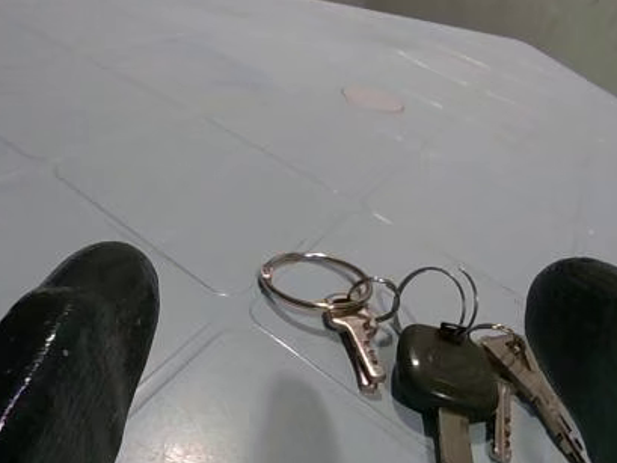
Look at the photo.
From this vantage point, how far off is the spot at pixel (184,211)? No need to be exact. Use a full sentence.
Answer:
The distance from the camera to the spot at pixel (184,211) is 257 mm.
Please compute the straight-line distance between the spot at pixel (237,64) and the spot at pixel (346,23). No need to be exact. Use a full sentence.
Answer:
The segment joining the spot at pixel (237,64) and the spot at pixel (346,23) has a length of 280 mm.
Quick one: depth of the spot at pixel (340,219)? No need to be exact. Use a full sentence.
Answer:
In camera coordinates, the spot at pixel (340,219) has a depth of 283 mm.
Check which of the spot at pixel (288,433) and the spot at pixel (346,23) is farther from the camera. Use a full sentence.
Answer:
In terms of distance to the camera, between the spot at pixel (288,433) and the spot at pixel (346,23) the larger belongs to the spot at pixel (346,23).
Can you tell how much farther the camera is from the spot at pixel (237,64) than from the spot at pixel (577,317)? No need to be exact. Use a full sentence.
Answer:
Along the optical axis, the spot at pixel (237,64) is offset behind the spot at pixel (577,317) by 369 mm.
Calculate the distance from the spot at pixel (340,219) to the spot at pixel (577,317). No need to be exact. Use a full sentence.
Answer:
As the crow flies, the spot at pixel (340,219) to the spot at pixel (577,317) is 195 mm.
